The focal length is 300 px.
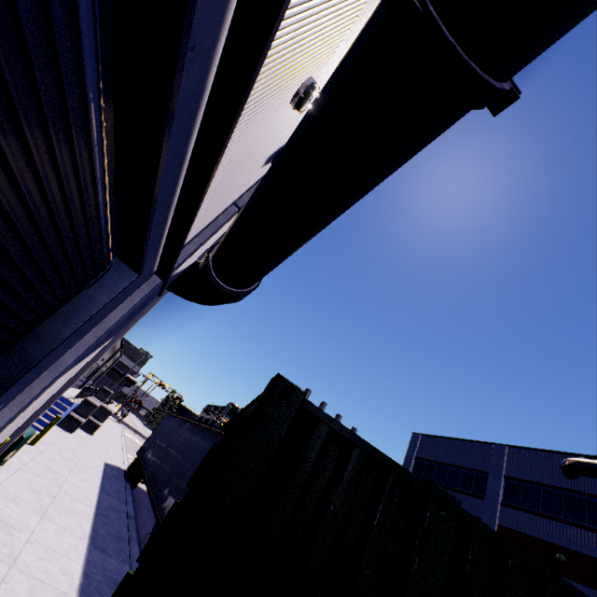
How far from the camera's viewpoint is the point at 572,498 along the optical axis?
18531 millimetres

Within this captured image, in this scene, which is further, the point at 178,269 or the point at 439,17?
the point at 178,269

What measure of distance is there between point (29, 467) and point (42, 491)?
1.43m

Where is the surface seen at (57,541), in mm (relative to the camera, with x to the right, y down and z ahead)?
(-5292, 5333, 6551)

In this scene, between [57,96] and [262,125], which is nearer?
[57,96]

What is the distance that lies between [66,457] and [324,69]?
644 inches

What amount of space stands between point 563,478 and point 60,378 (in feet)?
90.7

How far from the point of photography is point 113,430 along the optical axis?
31188 mm

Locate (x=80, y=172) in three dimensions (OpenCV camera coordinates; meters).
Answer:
(-1.66, -0.96, 2.27)

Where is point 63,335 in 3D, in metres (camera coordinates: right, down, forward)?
(-3.13, 0.49, 3.98)

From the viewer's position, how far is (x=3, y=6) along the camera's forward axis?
1167 mm

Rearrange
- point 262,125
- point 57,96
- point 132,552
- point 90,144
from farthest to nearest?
1. point 132,552
2. point 262,125
3. point 90,144
4. point 57,96

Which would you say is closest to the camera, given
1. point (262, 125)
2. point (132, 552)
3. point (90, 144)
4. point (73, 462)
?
point (90, 144)

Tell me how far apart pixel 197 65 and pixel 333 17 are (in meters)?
2.26

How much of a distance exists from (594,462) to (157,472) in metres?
24.2

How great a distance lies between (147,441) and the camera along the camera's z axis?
1789 centimetres

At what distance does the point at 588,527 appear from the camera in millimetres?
17109

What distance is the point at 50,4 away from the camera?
1.29m

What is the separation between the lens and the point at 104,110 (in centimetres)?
209

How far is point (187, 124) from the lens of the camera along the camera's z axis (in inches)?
94.0

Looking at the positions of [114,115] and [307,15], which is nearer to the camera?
[114,115]

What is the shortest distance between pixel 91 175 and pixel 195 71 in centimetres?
121

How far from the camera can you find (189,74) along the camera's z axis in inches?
75.7
